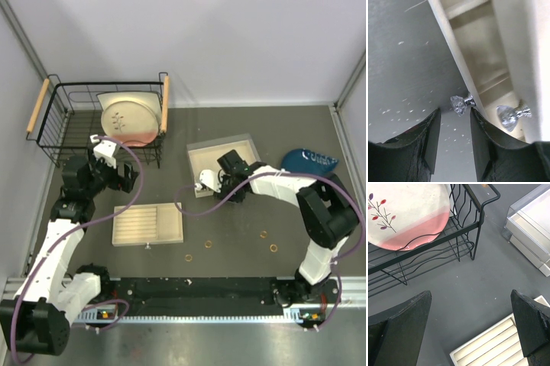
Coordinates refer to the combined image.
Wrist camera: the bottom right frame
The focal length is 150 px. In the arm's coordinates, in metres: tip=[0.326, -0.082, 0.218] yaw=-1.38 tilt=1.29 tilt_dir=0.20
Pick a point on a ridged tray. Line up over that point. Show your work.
Ridged tray: pixel (497, 343)
Going straight down, the gripper lands at: (474, 319)
Gap right in the picture ~ 0.049 m
Gap up in the picture ~ -0.048 m
Picture right, in the arm's axes = (cos(yaw), sin(yaw)) = (cos(-1.38), sin(-1.38)) = (0.190, -0.982)
Picture up, in the arm's axes = (-sin(yaw), cos(yaw)) = (0.982, 0.190)
Move = gap right * picture right + gap up * picture up = 0.049 * (0.190, -0.982) + (-0.048) * (0.982, 0.190) = (-0.038, -0.057) m
Target = tip + move = (0.326, -0.082) + (-0.038, -0.057) = (0.288, -0.139) m
Distance to move = sqrt((-0.038)**2 + (-0.057)**2) = 0.069 m
Lined up already (within 0.02 m)? 0.069 >= 0.02, so no
